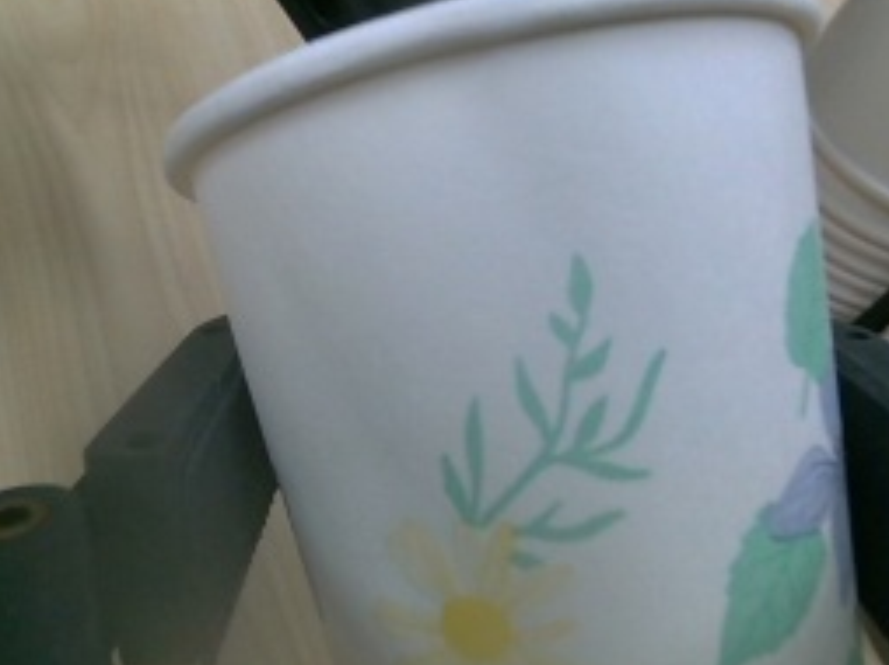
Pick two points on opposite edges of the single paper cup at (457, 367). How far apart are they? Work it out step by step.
Actual span ≈ 5.4 cm
Edges: (250, 381), (830, 343)
Span in pixels = √((830 - 250)² + (381 - 343)²) = 581 px
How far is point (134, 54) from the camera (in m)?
0.26
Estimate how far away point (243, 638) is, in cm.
16.7
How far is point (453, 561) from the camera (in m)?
0.06
